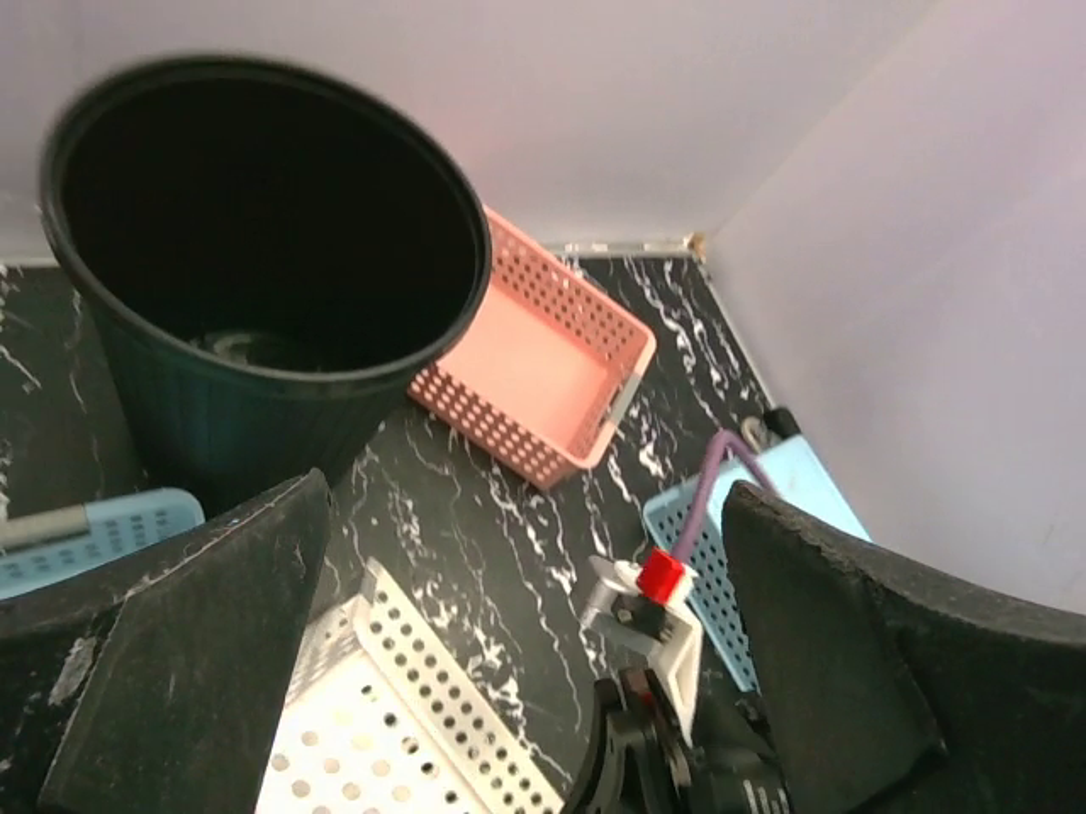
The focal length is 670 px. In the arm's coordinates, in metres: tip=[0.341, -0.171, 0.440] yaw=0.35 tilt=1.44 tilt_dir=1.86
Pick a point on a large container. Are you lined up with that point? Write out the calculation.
Large container: pixel (274, 246)
Spot straight below the gripper: (269, 713)
Error right in the picture ≈ -0.078 m
Error up in the picture ≈ 0.316 m
Picture right, in the arm's axes = (cos(yaw), sin(yaw)) = (cos(0.35), sin(0.35)) = (0.939, 0.343)
Picture up, in the arm's axes = (-sin(yaw), cos(yaw)) = (-0.343, 0.939)
Move = error right × picture right + error up × picture up = -0.078 × (0.939, 0.343) + 0.316 × (-0.343, 0.939) = (-0.182, 0.270) m
Goal = tip + move = (0.341, -0.171) + (-0.182, 0.270) = (0.159, 0.099) m
Distance to move = √((-0.182)² + 0.270²) = 0.326 m
Lined up (within 0.02 m)? 0.326 ≥ 0.02, so no
